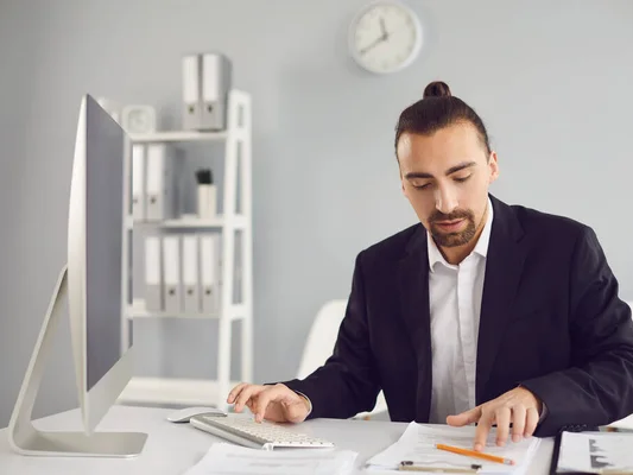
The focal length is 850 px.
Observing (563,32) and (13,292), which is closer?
(563,32)

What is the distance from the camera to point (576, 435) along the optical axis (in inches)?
52.1

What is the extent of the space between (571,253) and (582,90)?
1.64 meters

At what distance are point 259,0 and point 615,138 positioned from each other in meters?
1.55

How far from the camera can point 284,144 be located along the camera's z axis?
353 centimetres

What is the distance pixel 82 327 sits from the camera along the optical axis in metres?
1.08

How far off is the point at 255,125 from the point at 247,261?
1.91 feet

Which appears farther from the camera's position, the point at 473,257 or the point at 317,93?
the point at 317,93

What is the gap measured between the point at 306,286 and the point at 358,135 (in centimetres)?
65

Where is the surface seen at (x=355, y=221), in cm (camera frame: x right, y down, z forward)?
(16, -6, 342)

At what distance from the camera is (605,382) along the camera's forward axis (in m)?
1.47

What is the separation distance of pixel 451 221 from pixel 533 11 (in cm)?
182

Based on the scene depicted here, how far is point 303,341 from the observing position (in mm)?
3494

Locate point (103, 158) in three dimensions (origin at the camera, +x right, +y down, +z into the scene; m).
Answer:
(-0.30, -0.11, 1.22)

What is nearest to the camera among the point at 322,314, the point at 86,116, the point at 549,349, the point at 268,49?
the point at 86,116

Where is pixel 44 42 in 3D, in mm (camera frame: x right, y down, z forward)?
(-1266, -910, 3973)

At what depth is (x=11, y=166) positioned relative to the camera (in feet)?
13.2

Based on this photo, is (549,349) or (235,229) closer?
(549,349)

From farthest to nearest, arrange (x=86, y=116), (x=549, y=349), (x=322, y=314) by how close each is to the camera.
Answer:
1. (x=322, y=314)
2. (x=549, y=349)
3. (x=86, y=116)

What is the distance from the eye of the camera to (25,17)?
4.02m

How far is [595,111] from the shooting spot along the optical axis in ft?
10.2

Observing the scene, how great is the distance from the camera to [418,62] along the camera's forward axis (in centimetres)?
333

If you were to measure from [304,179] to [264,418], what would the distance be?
2029 millimetres
